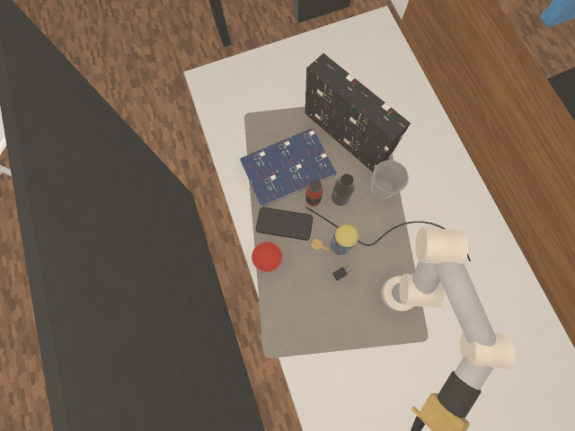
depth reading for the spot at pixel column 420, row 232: 637 millimetres.
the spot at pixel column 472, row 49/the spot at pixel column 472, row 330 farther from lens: The spot at pixel column 472, row 49.
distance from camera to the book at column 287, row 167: 956 millimetres.
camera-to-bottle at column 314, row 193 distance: 851 millimetres.
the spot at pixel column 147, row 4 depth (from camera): 2308 millimetres.
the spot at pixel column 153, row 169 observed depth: 1333 millimetres.
